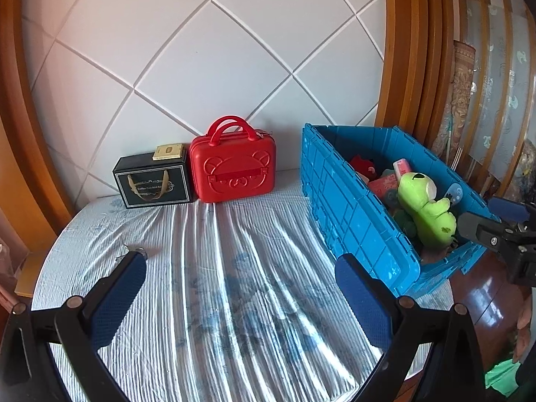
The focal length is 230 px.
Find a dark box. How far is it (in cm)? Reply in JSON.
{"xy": [139, 175], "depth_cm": 75.3}
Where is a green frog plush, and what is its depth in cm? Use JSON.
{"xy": [417, 190], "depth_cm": 39.4}
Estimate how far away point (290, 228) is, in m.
0.735
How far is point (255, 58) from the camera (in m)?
0.726
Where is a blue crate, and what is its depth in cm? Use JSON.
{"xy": [355, 224], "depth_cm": 42.0}
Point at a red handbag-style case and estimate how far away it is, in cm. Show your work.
Pixel: (234, 165)
Edge pixels: (191, 164), (275, 149)
Size in pixels = sqrt((275 - 191)^2 + (164 - 149)^2) = 85 px
Physical size ≈ 28.8 cm
Distance from the camera = focal length * physical size / size in pixels = 230 * 28.8 / 85 = 77.9 cm
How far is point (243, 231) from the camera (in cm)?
73.4
